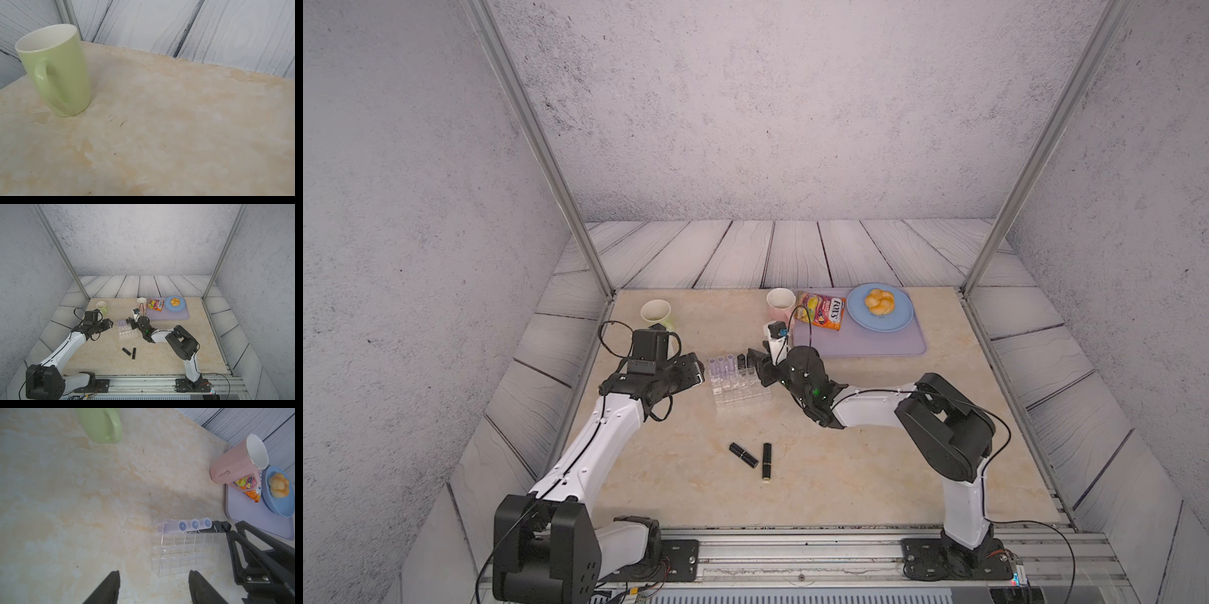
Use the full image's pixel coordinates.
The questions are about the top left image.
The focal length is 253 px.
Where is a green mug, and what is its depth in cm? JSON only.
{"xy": [62, 74], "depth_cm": 31.1}
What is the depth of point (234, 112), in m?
0.306
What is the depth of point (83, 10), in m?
0.523
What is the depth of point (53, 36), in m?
0.343
